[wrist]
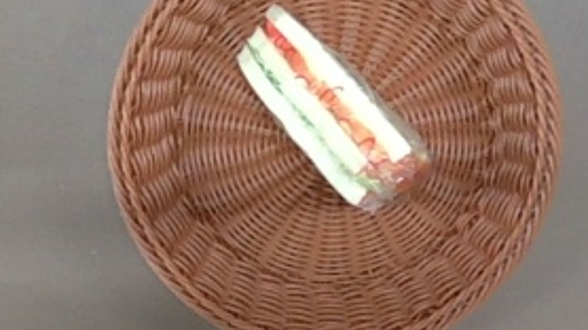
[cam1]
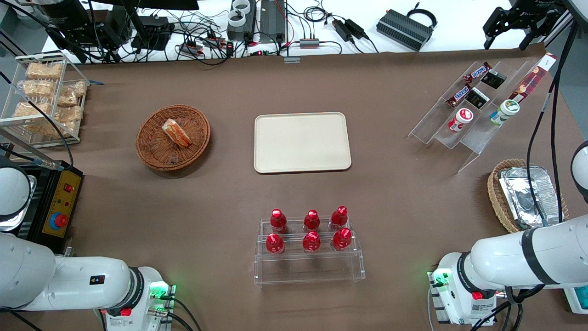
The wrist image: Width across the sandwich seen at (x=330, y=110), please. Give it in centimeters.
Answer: 5.2 centimetres
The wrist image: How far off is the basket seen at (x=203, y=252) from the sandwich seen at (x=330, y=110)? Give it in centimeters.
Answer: 15.6 centimetres
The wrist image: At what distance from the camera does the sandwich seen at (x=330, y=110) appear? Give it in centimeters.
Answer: 48.1 centimetres
